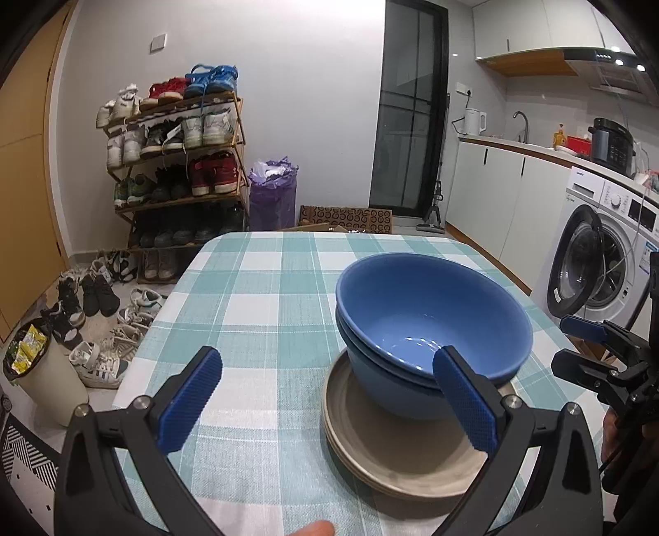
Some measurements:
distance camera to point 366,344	14.2 cm.
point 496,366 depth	15.8 cm.
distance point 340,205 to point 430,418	124.0 cm.
